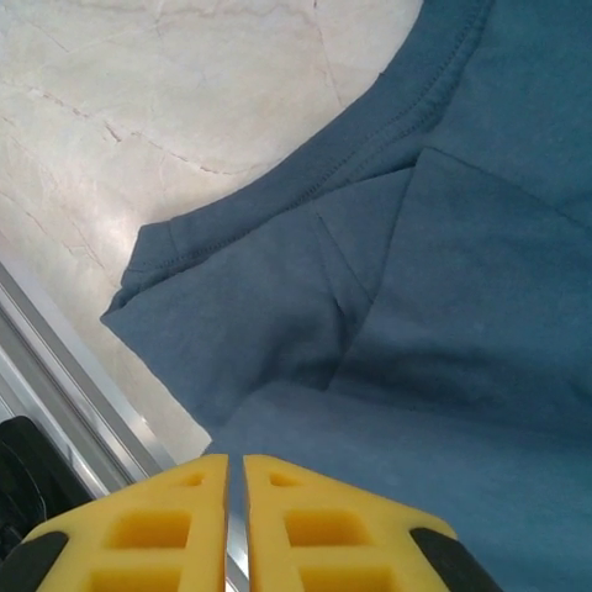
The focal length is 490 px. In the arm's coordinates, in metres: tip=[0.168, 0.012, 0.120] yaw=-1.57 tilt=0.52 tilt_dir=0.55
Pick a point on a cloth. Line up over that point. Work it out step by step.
Cloth: at (396, 317)
Going straight down, the gripper lands at: (303, 390)
Offset right in the image ≈ 0.033 m
Offset up in the image ≈ 0.027 m
Image right, in the arm's axes = (cos(yaw), sin(yaw)) = (cos(-1.57), sin(-1.57)) = (0.001, -1.000)
Image up, in the arm's axes = (-sin(yaw), cos(yaw)) = (1.000, 0.001)
Move = offset right * image right + offset up * image up = 0.033 * (0.001, -1.000) + 0.027 * (1.000, 0.001) = (0.027, -0.033) m
New position = tip + move = (0.168, 0.012) + (0.027, -0.033) = (0.195, -0.021) m
Distance to move = sqrt(0.027^2 + (-0.033)^2) = 0.043 m
Lined up to begin with (within 0.02 m)? 0.043 >= 0.02, so no
